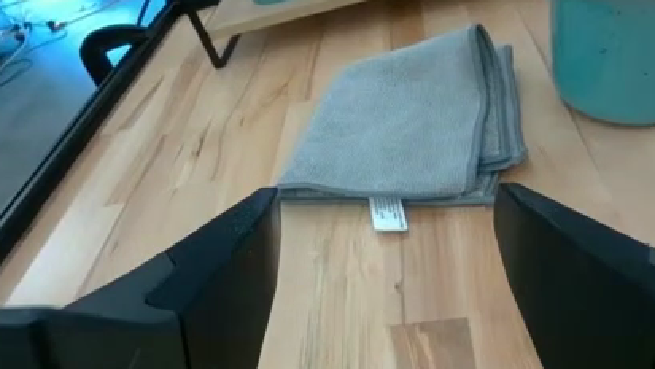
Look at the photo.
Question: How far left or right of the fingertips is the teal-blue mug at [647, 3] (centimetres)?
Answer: 14.9 centimetres to the right, more or less.

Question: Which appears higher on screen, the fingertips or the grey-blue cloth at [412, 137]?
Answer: The grey-blue cloth at [412, 137] is higher in the picture.

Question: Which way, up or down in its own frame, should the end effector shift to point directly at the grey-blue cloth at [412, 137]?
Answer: It's down in the gripper's frame.

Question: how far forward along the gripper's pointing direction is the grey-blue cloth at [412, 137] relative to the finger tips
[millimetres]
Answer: The grey-blue cloth at [412, 137]: 235 millimetres.

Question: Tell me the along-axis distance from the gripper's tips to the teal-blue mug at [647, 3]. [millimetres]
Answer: Estimated 173 millimetres.

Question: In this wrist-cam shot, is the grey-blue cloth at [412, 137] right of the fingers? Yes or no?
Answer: Yes.

